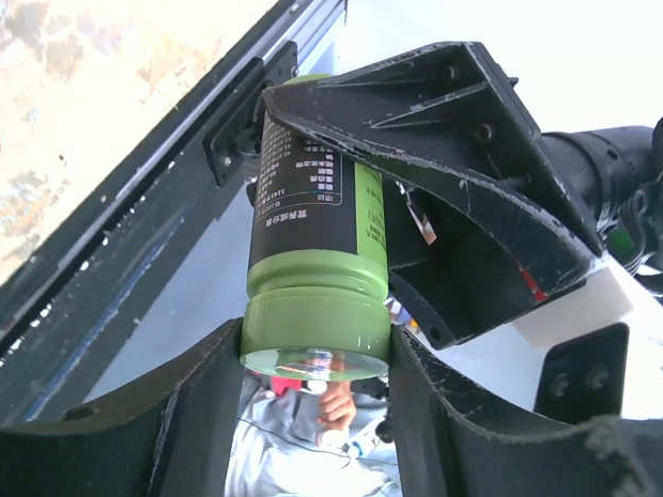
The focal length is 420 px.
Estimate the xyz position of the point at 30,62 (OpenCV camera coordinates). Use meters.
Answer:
(-0.160, -0.099, 0.223)

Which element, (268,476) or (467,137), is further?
(268,476)

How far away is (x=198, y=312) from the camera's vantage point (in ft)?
1.744

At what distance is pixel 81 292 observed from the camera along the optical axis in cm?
31.8

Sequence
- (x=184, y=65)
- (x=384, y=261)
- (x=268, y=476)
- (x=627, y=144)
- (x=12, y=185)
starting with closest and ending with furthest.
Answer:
(x=384, y=261) < (x=627, y=144) < (x=12, y=185) < (x=184, y=65) < (x=268, y=476)

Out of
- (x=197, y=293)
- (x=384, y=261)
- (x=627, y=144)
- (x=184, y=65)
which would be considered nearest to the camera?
(x=384, y=261)

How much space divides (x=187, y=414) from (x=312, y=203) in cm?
7.8

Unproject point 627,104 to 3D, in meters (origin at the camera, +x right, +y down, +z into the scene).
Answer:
(0.429, -0.209, 0.593)

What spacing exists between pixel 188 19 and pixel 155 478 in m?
0.352

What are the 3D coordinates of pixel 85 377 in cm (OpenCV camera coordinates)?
(-20.9, 11.0, 35.2)

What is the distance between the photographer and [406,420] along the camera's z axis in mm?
78

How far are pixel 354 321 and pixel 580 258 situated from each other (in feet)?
0.234

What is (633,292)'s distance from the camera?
14.3 cm

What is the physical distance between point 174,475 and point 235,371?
41 millimetres

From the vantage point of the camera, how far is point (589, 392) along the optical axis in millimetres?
142

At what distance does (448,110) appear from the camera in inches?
6.10

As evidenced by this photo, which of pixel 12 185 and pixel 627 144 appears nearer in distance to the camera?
pixel 627 144

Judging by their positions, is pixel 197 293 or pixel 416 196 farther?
pixel 197 293

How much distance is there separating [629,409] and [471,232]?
3.34 inches

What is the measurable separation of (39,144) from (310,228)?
0.677 feet

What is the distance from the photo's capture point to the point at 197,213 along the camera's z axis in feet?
1.438

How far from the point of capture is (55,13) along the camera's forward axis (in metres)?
0.226

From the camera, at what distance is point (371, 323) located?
0.124m
